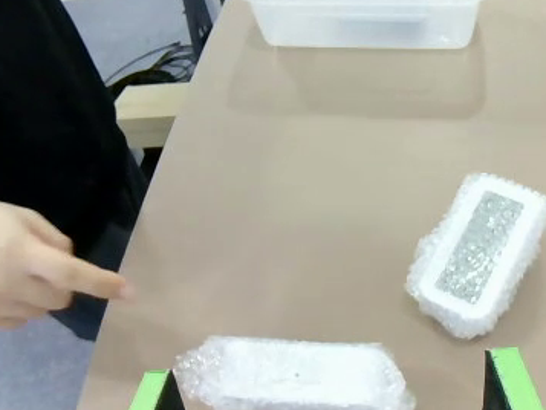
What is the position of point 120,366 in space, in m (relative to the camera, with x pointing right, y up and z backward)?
(-0.157, -0.161, -0.533)

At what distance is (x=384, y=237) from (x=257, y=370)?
212mm

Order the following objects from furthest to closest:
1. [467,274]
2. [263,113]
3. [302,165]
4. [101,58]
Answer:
[101,58] → [263,113] → [302,165] → [467,274]

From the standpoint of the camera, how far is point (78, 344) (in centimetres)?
161.0

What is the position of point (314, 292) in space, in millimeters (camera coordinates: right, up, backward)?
(40, -87, -542)

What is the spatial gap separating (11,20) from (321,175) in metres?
0.385

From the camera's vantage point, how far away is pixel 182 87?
183.3 cm

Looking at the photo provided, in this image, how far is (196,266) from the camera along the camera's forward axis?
0.587m

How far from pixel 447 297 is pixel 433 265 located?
0.108 ft

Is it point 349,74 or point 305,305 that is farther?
point 349,74

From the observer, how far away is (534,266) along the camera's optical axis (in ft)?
1.671

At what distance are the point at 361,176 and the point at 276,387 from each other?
28.2cm

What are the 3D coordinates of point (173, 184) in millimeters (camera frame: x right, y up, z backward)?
(-120, 25, -661)

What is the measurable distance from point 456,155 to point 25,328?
154.9 centimetres

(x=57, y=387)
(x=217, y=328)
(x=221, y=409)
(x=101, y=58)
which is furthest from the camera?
(x=101, y=58)

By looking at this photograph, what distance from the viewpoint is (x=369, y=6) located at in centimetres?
66.2

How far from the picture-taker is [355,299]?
0.529m

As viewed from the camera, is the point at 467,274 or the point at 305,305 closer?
the point at 467,274

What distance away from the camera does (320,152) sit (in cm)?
64.8

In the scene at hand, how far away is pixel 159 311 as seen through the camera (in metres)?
0.563

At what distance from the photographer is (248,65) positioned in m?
0.766

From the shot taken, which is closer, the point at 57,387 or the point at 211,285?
the point at 211,285

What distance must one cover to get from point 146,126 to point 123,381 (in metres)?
1.361
